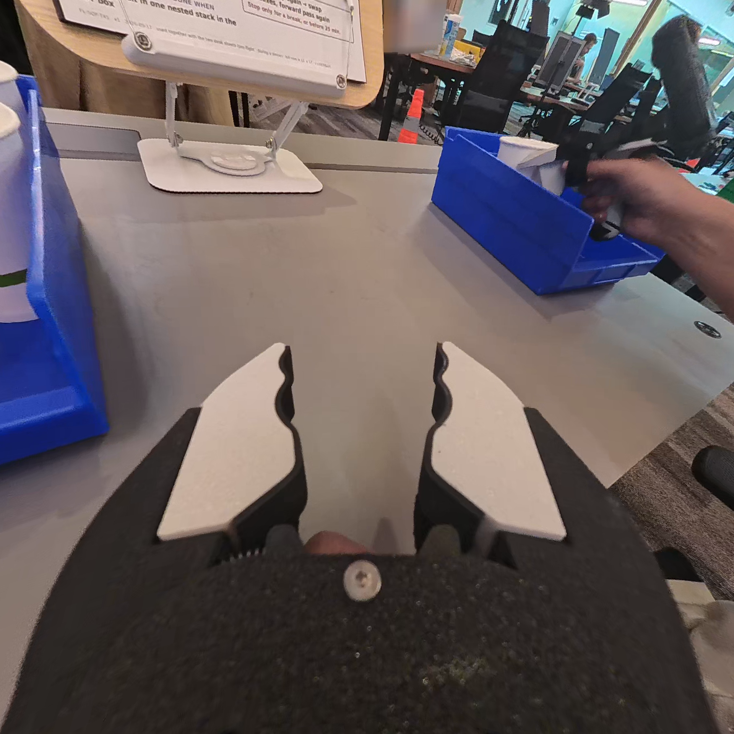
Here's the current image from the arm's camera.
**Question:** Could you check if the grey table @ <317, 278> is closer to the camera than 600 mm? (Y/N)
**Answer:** Y

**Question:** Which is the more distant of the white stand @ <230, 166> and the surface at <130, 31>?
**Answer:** Looks like the white stand @ <230, 166>.

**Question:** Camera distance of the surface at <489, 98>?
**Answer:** Looks like 239.5 cm.

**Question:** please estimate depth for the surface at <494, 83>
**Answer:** Depth: 231.0 cm.

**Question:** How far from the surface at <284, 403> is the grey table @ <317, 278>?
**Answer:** It's about 24.9 cm.

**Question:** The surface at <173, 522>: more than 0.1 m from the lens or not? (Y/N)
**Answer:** N

